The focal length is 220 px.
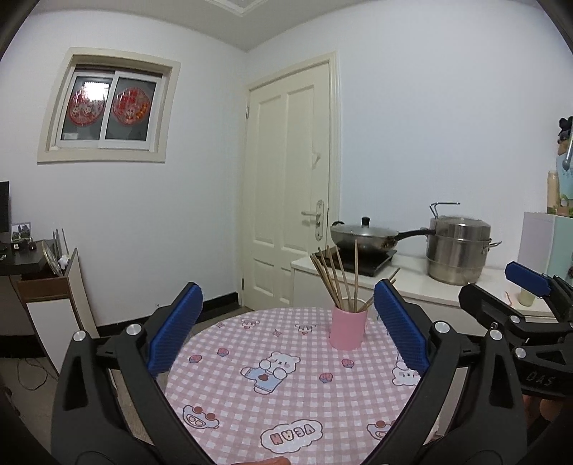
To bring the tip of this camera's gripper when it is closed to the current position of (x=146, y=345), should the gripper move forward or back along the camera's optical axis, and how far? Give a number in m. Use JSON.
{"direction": "back", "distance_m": 0.070}

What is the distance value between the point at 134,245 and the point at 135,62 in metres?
1.380

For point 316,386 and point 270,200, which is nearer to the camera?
point 316,386

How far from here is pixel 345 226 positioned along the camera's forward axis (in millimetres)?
991

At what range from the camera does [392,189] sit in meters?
1.063

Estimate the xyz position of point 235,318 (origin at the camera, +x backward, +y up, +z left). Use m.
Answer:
(-0.562, -0.273, 0.148)

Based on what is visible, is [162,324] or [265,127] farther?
[265,127]

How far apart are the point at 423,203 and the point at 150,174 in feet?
5.579

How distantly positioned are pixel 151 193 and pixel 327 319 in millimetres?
1404

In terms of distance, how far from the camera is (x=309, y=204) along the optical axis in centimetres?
141.7

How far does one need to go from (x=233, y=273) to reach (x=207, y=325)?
560 mm

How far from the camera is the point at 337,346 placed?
0.442 metres

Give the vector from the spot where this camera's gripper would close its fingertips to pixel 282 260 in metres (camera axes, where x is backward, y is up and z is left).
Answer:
(-1.473, -0.261, 0.042)

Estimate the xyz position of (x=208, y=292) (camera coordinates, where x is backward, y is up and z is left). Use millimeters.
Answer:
(-1773, -627, 691)

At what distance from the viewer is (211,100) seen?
1.586 m

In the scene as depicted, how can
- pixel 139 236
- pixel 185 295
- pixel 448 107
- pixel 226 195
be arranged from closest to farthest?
pixel 185 295 → pixel 448 107 → pixel 139 236 → pixel 226 195

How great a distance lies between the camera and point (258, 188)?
1714 millimetres

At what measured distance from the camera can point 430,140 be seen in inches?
35.49

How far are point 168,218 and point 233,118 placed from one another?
1.023 m

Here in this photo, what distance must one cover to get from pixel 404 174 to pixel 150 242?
1668 mm

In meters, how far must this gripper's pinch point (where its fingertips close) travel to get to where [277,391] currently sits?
0.326

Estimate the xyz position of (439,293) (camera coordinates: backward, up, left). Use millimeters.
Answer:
(-564, -234, -483)

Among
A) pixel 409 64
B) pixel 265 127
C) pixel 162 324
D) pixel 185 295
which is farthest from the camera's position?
pixel 265 127

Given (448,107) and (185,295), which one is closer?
(185,295)

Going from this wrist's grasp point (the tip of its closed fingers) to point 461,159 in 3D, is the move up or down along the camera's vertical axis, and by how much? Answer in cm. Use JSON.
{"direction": "up", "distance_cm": 33.1}

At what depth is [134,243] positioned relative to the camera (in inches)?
50.03

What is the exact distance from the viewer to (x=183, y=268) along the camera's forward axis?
158.3 cm
